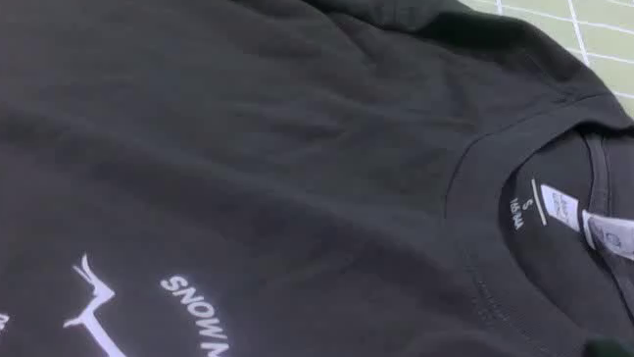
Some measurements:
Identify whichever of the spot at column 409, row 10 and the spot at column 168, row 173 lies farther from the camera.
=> spot at column 409, row 10
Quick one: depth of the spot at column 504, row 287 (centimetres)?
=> 33.0
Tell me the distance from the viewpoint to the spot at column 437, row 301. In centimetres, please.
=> 32.0
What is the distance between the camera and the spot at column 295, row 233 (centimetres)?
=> 33.7
